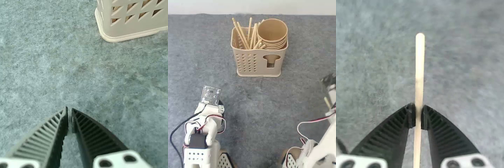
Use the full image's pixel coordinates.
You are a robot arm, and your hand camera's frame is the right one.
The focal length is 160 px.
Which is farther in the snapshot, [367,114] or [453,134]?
[367,114]

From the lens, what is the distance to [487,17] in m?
0.193

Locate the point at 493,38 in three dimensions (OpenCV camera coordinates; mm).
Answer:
(95, -59, 203)

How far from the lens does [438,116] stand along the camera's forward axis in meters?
0.116

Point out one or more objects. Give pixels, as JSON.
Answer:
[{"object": "single chopstick", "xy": [419, 70]}]

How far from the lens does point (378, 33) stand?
0.167m

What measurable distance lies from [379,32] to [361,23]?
0.060ft

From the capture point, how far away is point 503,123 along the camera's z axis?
0.247 m

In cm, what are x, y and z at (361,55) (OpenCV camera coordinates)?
(-6.1, -3.0, 17.0)

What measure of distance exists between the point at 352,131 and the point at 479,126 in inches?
6.90

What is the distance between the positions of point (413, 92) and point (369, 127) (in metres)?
0.068

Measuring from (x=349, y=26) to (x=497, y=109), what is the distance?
0.223 m

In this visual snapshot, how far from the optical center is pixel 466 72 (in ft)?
0.680

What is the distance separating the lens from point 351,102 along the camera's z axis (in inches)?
7.15

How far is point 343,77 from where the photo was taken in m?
0.172

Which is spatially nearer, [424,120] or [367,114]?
[424,120]

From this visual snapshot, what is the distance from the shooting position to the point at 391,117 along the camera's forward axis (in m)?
0.111

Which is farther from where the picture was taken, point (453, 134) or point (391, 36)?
point (391, 36)
